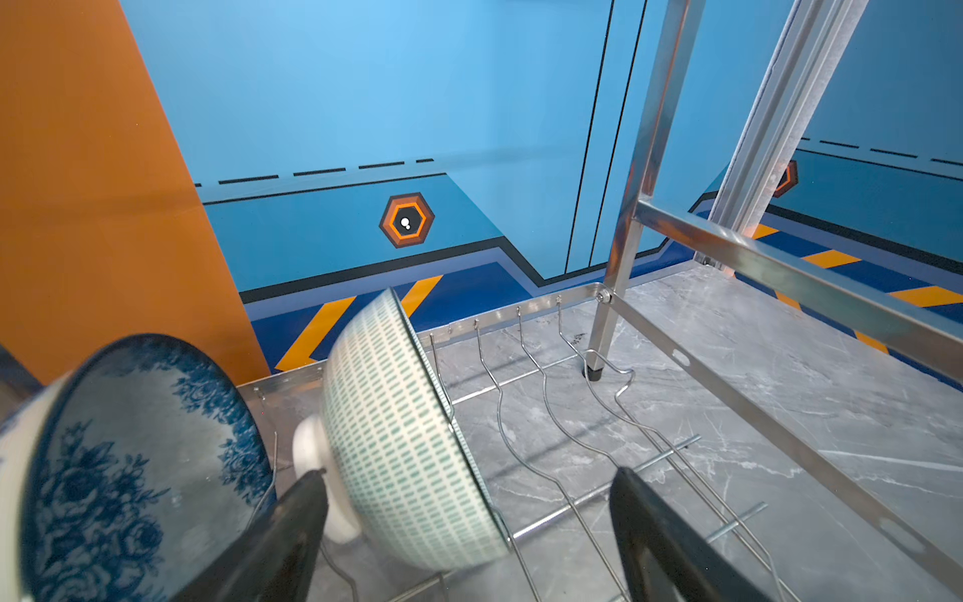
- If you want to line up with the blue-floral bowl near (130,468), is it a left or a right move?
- Left for the blue-floral bowl near (130,468).
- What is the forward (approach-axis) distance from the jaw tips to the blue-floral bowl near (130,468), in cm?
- 3.2 centimetres forward.
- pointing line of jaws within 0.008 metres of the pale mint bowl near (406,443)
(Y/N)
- N
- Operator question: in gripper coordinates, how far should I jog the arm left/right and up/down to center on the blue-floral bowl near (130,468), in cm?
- You'd move 14.2 centimetres left and 3.5 centimetres down.
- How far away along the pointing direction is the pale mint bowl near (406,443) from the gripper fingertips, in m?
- Approx. 0.009 metres.
